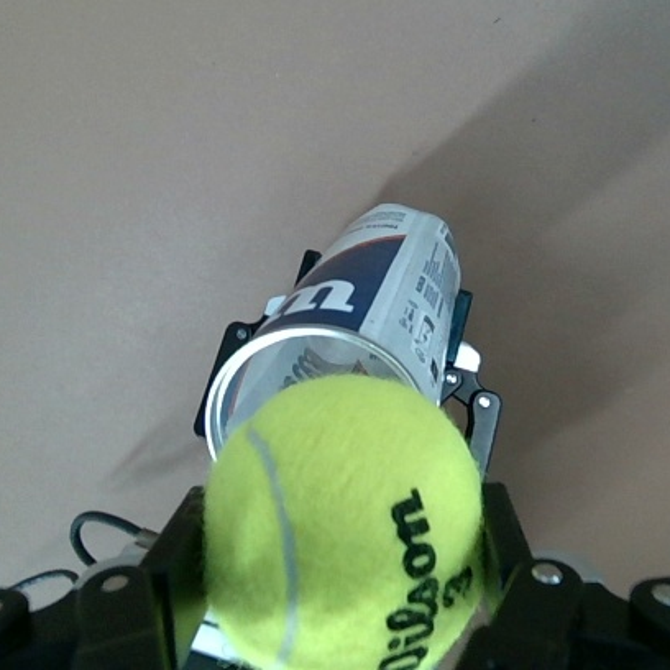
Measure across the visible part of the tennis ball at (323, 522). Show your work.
Physical span ≈ 5.7 cm
Edge pixels: (206, 522), (480, 522)
Apparent span = 480 − 206 = 274 px
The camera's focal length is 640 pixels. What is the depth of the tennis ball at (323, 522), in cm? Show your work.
Distance = focal length × physical span ÷ apparent span = 640 × 5.7 ÷ 274 = 13.3 cm
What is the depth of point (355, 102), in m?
0.37
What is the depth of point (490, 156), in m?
0.37
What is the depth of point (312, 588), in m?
0.12
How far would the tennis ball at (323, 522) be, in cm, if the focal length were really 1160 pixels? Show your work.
Distance = focal length × physical span ÷ apparent span = 1160 × 5.7 ÷ 274 = 24.1 cm
